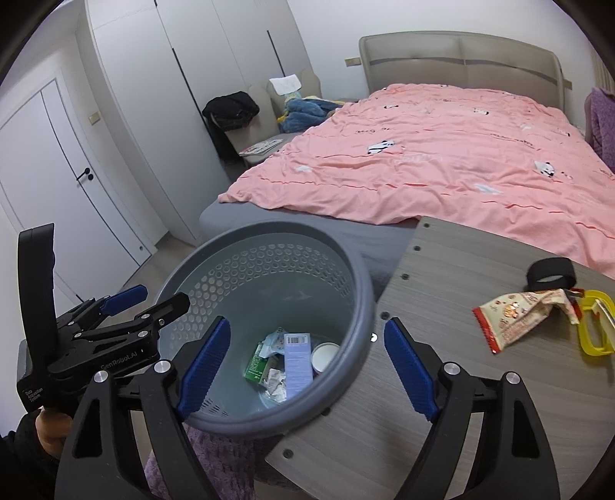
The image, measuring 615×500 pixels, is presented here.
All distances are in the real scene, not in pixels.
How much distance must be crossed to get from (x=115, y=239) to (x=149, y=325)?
2035 mm

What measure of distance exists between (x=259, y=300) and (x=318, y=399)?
263mm

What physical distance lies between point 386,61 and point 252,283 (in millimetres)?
2201

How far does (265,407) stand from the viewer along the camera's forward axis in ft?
1.190

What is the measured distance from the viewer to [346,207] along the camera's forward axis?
1.751ft

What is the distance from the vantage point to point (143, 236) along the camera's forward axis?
1.709 m

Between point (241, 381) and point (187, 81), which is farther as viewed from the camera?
point (187, 81)

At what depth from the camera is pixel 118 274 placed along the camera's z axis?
1564 mm

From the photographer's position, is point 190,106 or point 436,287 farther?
point 190,106

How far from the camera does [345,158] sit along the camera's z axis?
0.702 m

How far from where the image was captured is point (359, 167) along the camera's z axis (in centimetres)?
64.7

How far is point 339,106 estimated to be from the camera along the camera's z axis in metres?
1.328

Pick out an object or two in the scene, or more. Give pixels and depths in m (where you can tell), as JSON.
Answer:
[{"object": "black strap", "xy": [551, 271]}, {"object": "snack wrapper", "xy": [519, 315]}, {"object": "wood-grain counter", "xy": [442, 269], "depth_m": 0.211}]

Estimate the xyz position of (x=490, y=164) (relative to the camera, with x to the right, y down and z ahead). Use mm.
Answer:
(505, -258, 468)

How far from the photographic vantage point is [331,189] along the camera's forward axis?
59.1 centimetres

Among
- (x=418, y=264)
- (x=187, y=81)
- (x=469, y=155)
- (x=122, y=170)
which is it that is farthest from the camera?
(x=122, y=170)

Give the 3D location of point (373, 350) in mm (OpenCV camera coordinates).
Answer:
(54, 77, 179)

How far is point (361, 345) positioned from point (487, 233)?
8.05 inches
